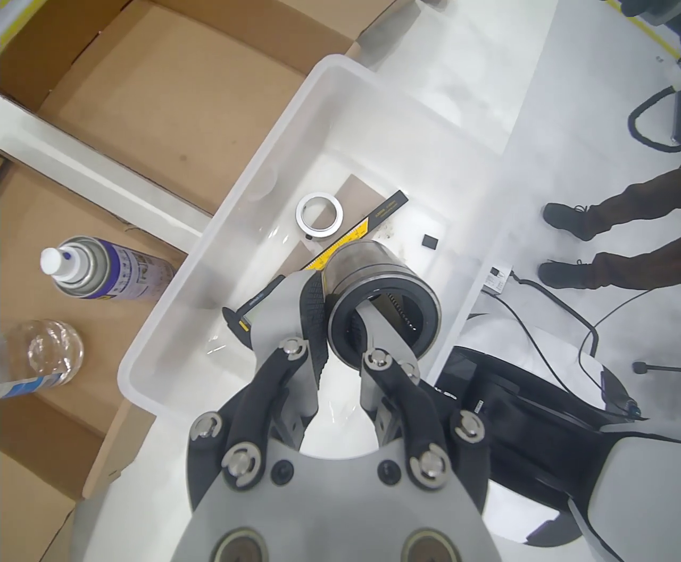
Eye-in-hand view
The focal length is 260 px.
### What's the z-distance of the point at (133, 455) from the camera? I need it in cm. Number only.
23.0

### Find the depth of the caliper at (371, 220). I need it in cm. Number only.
27.8

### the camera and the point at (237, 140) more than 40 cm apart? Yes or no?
No

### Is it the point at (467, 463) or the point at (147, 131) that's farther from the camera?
point at (147, 131)

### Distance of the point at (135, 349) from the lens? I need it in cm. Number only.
16.2

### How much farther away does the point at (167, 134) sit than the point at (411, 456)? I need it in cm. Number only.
20.8

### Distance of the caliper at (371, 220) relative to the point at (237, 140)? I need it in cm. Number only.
17.4

